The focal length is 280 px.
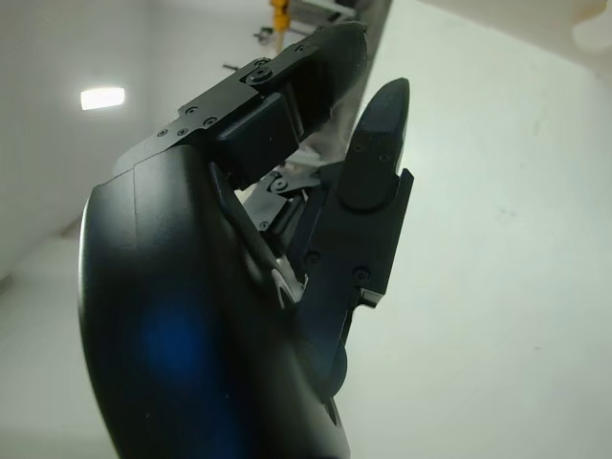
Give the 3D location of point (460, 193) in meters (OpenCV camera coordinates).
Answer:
(0.170, -0.030, 0.297)

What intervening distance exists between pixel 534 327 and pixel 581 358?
0.114ft

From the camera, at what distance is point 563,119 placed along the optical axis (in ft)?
0.68

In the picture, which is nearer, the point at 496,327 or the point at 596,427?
the point at 596,427

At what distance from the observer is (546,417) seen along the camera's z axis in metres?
0.19

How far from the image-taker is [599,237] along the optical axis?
0.581 ft

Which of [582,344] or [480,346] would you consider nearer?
[582,344]

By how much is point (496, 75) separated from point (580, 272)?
197mm

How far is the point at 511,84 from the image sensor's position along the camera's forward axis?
0.26 meters

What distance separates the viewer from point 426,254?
33.5 cm

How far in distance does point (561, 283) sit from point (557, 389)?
7.2 centimetres

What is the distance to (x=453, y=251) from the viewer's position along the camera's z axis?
0.972 ft

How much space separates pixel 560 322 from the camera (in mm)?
193

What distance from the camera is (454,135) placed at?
1.044 ft

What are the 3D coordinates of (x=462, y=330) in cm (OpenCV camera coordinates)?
(15.8, 10.4, 27.3)

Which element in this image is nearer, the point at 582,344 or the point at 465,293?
the point at 582,344

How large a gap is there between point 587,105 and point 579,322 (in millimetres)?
149

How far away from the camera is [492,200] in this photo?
0.850 ft

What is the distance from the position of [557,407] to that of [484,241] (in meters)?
0.13

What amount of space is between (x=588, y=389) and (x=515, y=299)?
0.234 ft

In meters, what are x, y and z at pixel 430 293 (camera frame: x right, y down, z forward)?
(0.150, 0.080, 0.322)
